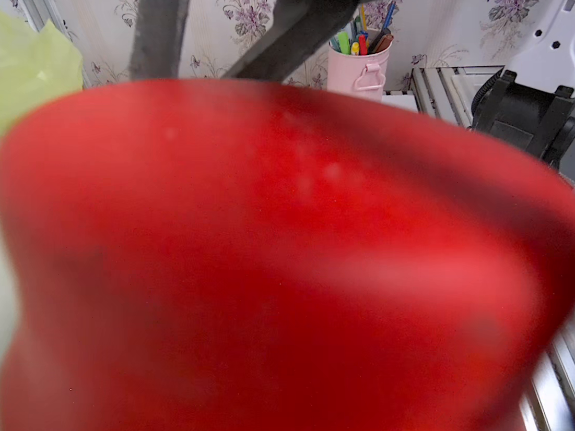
camera to the point at x=296, y=39 distance pls Answer: 3.3 inches.
camera to the point at x=222, y=11 distance pls Answer: 25.8 inches.
camera to the point at x=375, y=39 distance pls Answer: 20.9 inches.
camera to the point at x=477, y=63 distance pls Answer: 27.8 inches.
camera to the point at x=448, y=84 distance pls Answer: 26.2 inches.
